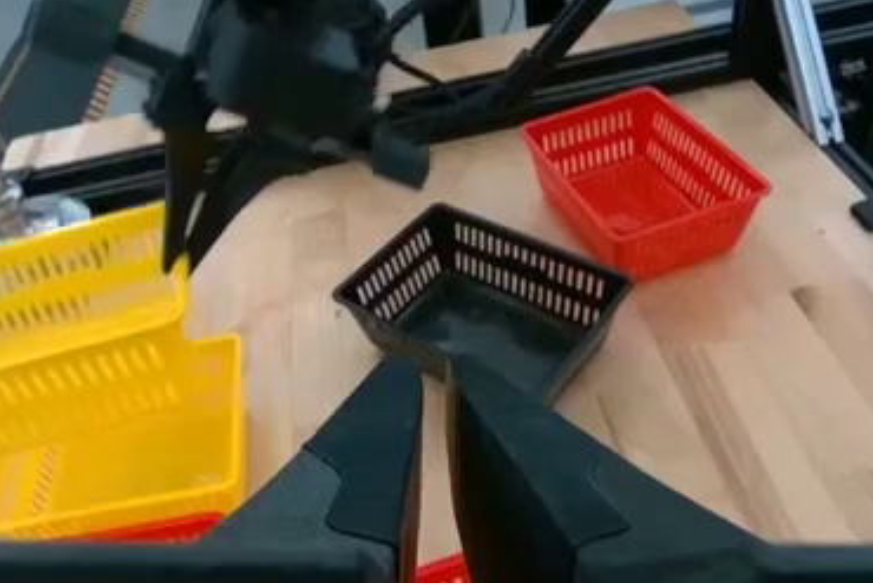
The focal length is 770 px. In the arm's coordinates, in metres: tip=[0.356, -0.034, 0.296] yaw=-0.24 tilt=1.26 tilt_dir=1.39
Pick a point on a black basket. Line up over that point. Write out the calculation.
Black basket: at (473, 293)
Going straight down, the gripper lands: below the image
Error right in the image ≈ 0.017 m
Error up in the image ≈ 0.338 m
Image right, in the arm's axes = (cos(yaw), sin(yaw)) = (cos(-0.24), sin(-0.24)) = (0.971, -0.238)
Image up, in the arm's axes = (-sin(yaw), cos(yaw)) = (0.238, 0.971)
Move = error right · image right + error up · image up = 0.017 · (0.971, -0.238) + 0.338 · (0.238, 0.971) = (0.097, 0.324) m
New position = tip + move = (0.356, -0.034) + (0.097, 0.324) = (0.453, 0.290) m
Distance to move = √(0.097² + 0.324²) = 0.338 m
Lined up before moving (within 0.02 m)? 0.338 ≥ 0.02, so no
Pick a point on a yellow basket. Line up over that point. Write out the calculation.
Yellow basket: at (57, 376)
Going straight down, the gripper lands: below the image
Error right in the image ≈ -0.171 m
Error up in the image ≈ 0.159 m
Image right, in the arm's axes = (cos(yaw), sin(yaw)) = (cos(-0.24), sin(-0.24)) = (0.971, -0.238)
Image up, in the arm's axes = (-sin(yaw), cos(yaw)) = (0.238, 0.971)
Move = error right · image right + error up · image up = -0.171 · (0.971, -0.238) + 0.159 · (0.238, 0.971) = (-0.128, 0.195) m
New position = tip + move = (0.356, -0.034) + (-0.128, 0.195) = (0.228, 0.161) m
Distance to move = √((-0.128)² + 0.195²) = 0.233 m
Lined up before moving (within 0.02 m)? 0.233 ≥ 0.02, so no
